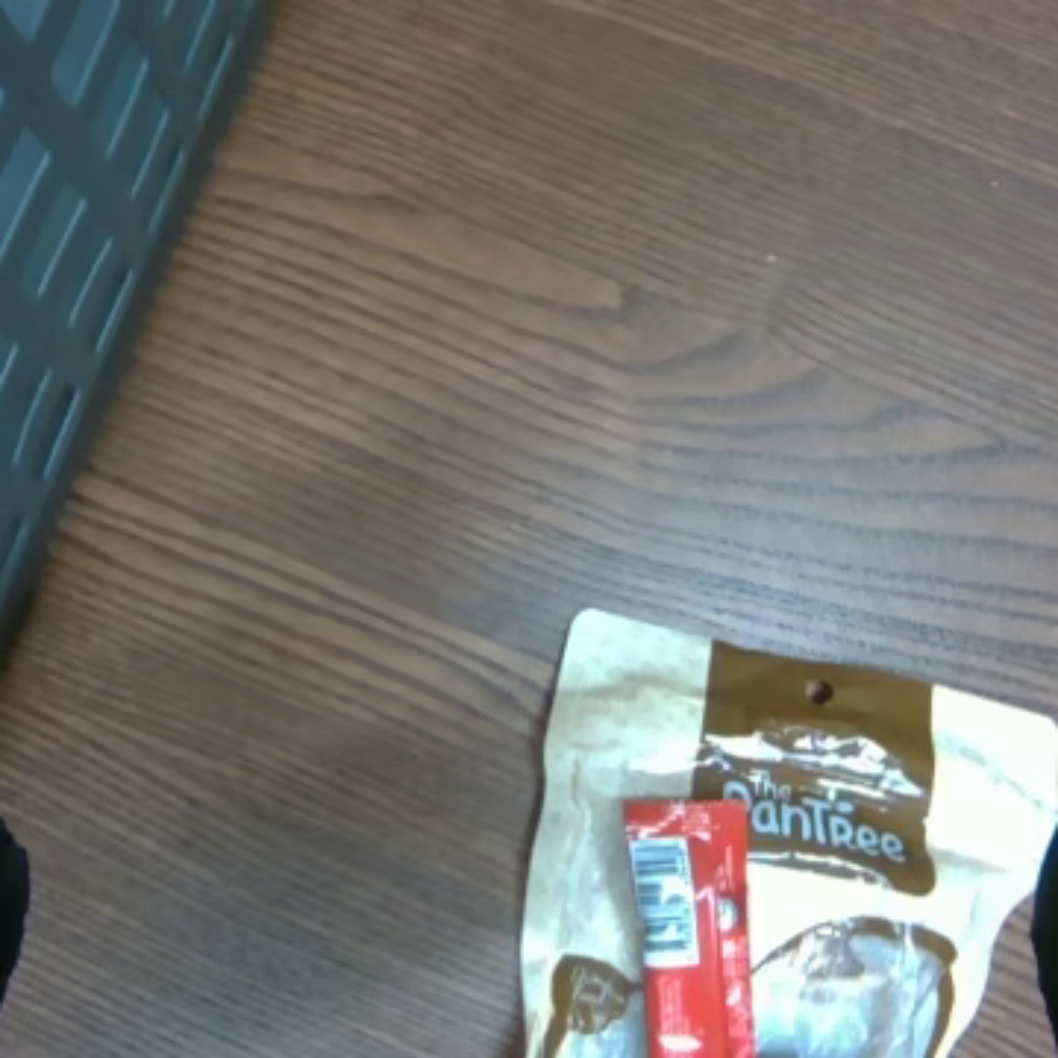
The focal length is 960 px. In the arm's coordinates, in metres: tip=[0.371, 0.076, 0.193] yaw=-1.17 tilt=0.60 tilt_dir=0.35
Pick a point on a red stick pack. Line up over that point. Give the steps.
Red stick pack: at (683, 833)
Going straight down, the gripper lands at: (486, 737)
Offset right in the picture ≈ 0.054 m
Offset up in the picture ≈ -0.024 m
Picture right, in the arm's axes = (cos(yaw), sin(yaw)) = (cos(-1.17), sin(-1.17)) = (0.390, -0.921)
Picture up, in the arm's axes = (-sin(yaw), cos(yaw)) = (0.921, 0.390)
Move = offset right · picture right + offset up · picture up = 0.054 · (0.390, -0.921) + (-0.024) · (0.921, 0.390) = (-0.001, -0.059) m
Target = tip + move = (0.371, 0.076) + (-0.001, -0.059) = (0.370, 0.017) m
Length of the move = √((-0.001)² + (-0.059)²) = 0.059 m
Lined up before moving (within 0.02 m)? 0.059 ≥ 0.02, so no
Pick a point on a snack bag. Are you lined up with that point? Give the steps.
Snack bag: at (894, 777)
Going straight down, the gripper lands at: (486, 737)
Offset right in the picture ≈ 0.118 m
Offset up in the picture ≈ -0.010 m
Picture right, in the arm's axes = (cos(yaw), sin(yaw)) = (cos(-1.17), sin(-1.17)) = (0.390, -0.921)
Picture up, in the arm's axes = (-sin(yaw), cos(yaw)) = (0.921, 0.390)
Move = offset right · picture right + offset up · picture up = 0.118 · (0.390, -0.921) + (-0.010) · (0.921, 0.390) = (0.037, -0.113) m
Target = tip + move = (0.371, 0.076) + (0.037, -0.113) = (0.408, -0.037) m
Length of the move = √(0.037² + (-0.113)²) = 0.119 m
Lined up (within 0.02 m)? 0.119 ≥ 0.02, so no
